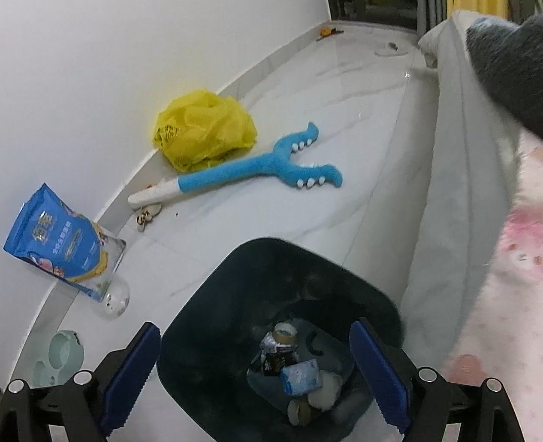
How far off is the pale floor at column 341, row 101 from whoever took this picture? 955mm
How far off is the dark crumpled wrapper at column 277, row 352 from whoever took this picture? 444mm
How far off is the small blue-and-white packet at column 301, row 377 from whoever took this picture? 403mm
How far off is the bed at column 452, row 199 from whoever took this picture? 220mm
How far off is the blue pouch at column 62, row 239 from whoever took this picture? 541mm
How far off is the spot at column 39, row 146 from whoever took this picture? 497mm
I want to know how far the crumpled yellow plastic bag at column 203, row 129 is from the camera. 770mm
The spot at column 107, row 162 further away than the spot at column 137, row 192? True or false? false
